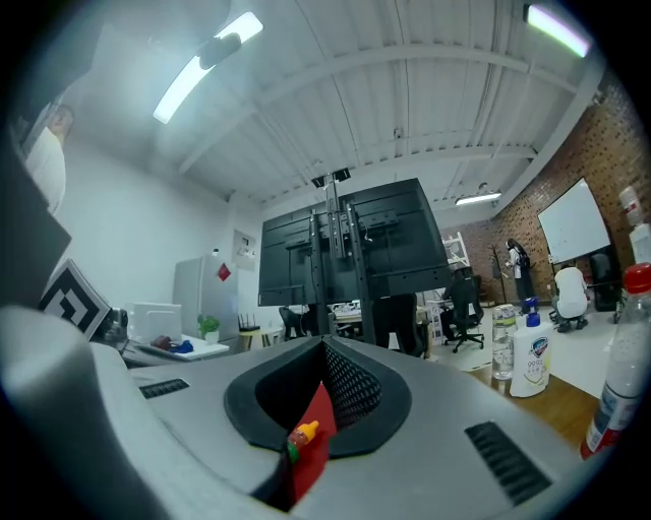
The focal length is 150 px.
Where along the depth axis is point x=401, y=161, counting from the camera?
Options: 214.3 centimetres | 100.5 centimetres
214.3 centimetres
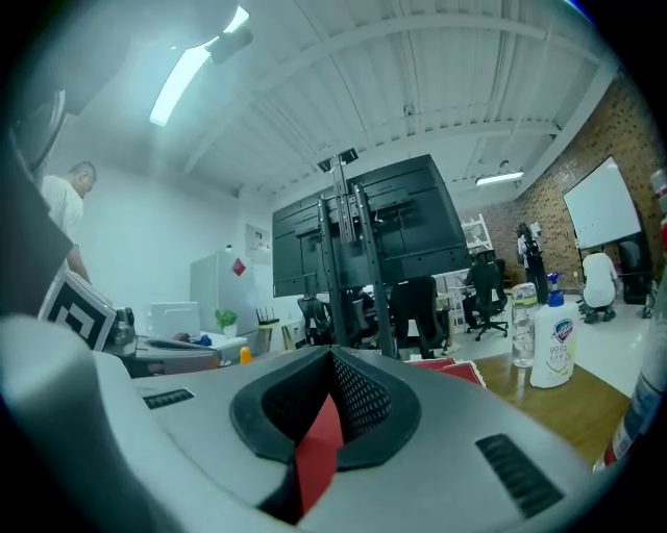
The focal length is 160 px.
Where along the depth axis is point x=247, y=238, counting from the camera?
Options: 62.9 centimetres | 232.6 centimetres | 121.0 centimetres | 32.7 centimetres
232.6 centimetres
